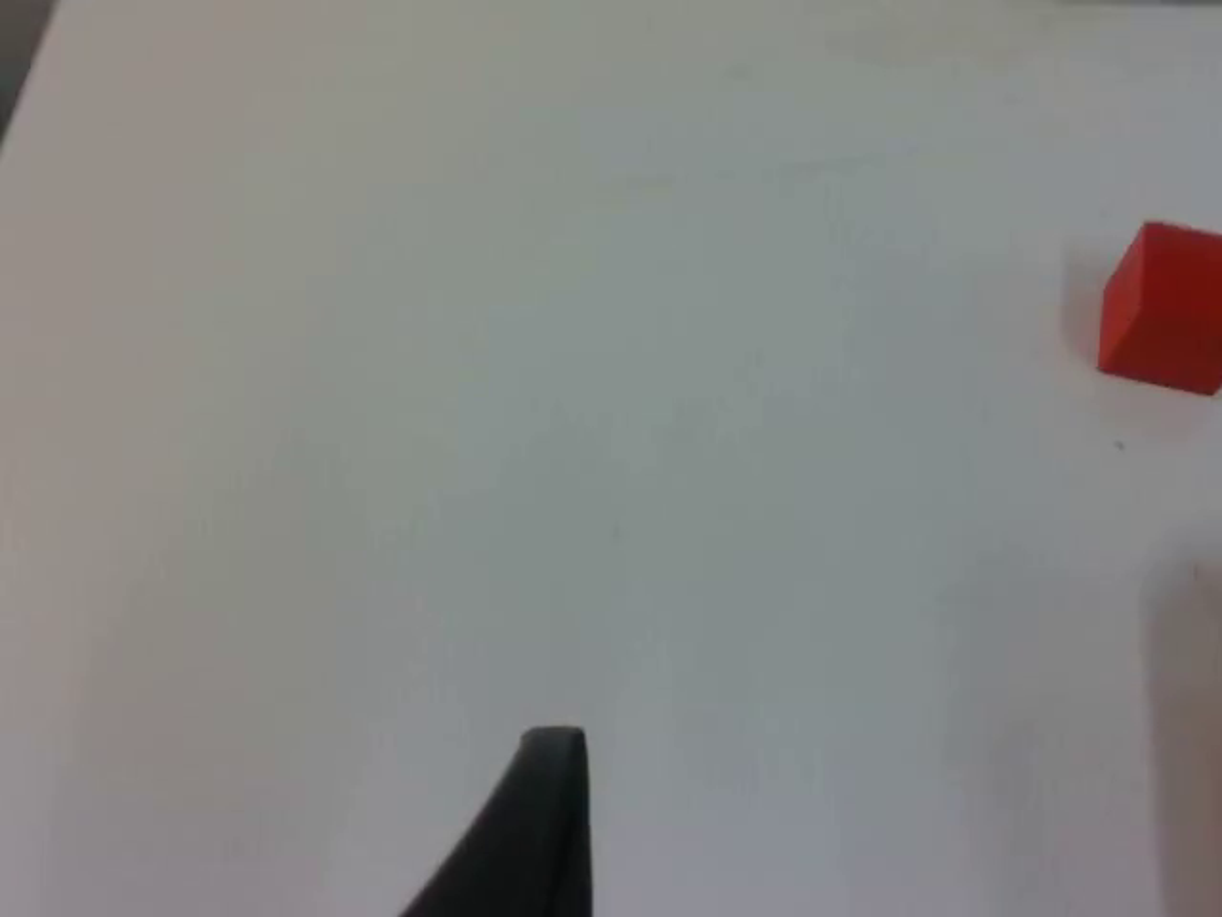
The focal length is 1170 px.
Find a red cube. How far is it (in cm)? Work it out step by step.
Position in the image: (1161, 310)
Endpoints: (1158, 384), (1167, 223)
Span in pixels = sqrt((1167 - 1158)^2 + (384 - 223)^2) = 161 px
Actual span: about 6.6 cm
Depth = focal length * actual span / span in pixels = 1170 * 6.6 / 161 = 48.0 cm
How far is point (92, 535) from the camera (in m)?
0.462
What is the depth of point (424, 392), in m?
0.496
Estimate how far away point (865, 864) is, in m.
0.405
